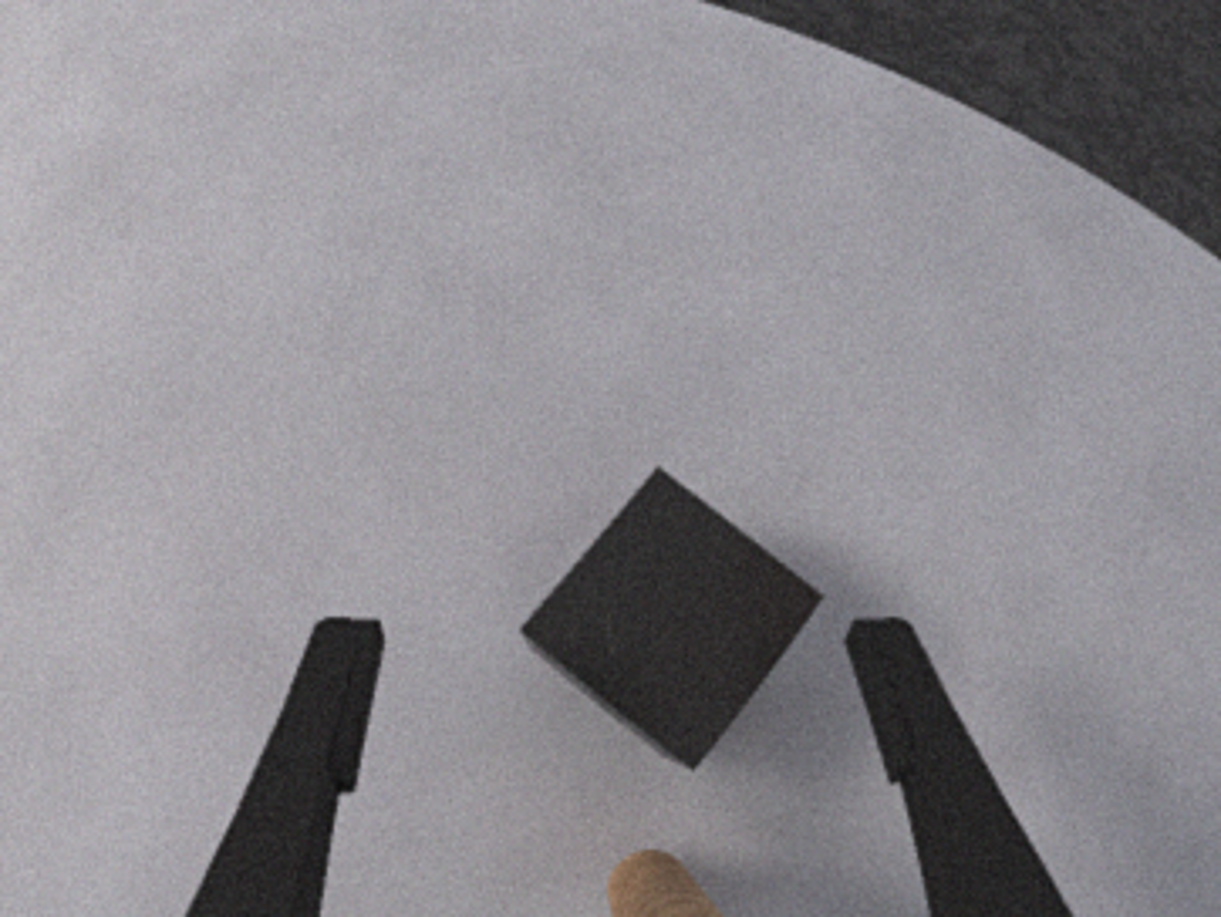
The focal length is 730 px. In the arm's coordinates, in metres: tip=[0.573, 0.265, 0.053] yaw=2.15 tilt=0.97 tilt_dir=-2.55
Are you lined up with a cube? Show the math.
Cube: at (672, 618)
Where the gripper would land if it went straight down: (612, 648)
Offset right in the image: about 0.010 m
Offset up in the image: about 0.004 m
Image right, in the arm's axes = (cos(yaw), sin(yaw)) = (cos(2.15), sin(2.15)) = (-0.547, 0.837)
Image up, in the arm's axes = (-sin(yaw), cos(yaw)) = (-0.837, -0.547)
Move = offset right * image right + offset up * image up = 0.010 * (-0.547, 0.837) + 0.004 * (-0.837, -0.547) = (-0.009, 0.006) m
New position = tip + move = (0.573, 0.265) + (-0.009, 0.006) = (0.564, 0.271) m
Distance to move = sqrt((-0.009)^2 + 0.006^2) = 0.011 m
Lined up (within 0.02 m)? 0.011 < 0.02, so yes
